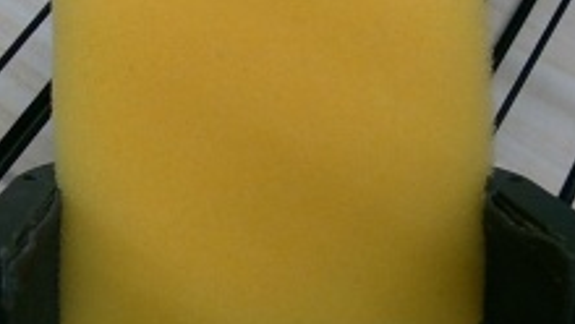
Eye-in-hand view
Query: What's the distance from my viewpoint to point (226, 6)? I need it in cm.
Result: 8.7 centimeters
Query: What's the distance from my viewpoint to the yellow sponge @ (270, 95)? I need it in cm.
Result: 8.8 centimeters
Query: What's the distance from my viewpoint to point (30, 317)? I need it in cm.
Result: 7.1 centimeters
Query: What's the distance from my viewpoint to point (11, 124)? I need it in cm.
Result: 15.8 centimeters
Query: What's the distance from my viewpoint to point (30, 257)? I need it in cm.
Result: 7.0 centimeters
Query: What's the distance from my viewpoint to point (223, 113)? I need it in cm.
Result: 8.8 centimeters
